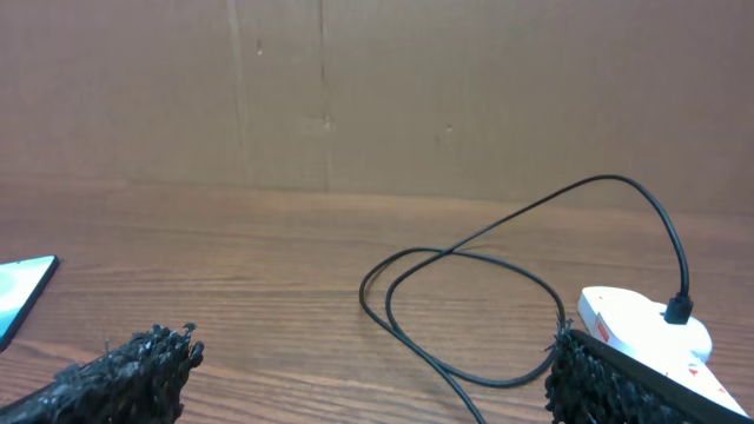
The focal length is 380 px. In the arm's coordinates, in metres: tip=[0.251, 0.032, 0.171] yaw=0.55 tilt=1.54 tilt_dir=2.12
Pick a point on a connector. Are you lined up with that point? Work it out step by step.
Connector: pixel (679, 305)
Going straight down, the gripper lands: below the picture
Gap right in the picture ≈ 0.230 m
Gap up in the picture ≈ 0.156 m
Picture right, in the arm's axes = (cos(yaw), sin(yaw)) = (cos(0.55), sin(0.55)) = (0.853, 0.523)
Picture up, in the arm's axes = (-sin(yaw), cos(yaw)) = (-0.523, 0.853)
Move = gap right · picture right + gap up · picture up = 0.230 · (0.853, 0.523) + 0.156 · (-0.523, 0.853) = (0.115, 0.253) m
Goal = tip + move = (0.251, 0.032) + (0.115, 0.253) = (0.366, 0.285) m
Distance to move = √(0.115² + 0.253²) = 0.278 m
Lined up (within 0.02 m)? 0.278 ≥ 0.02, so no
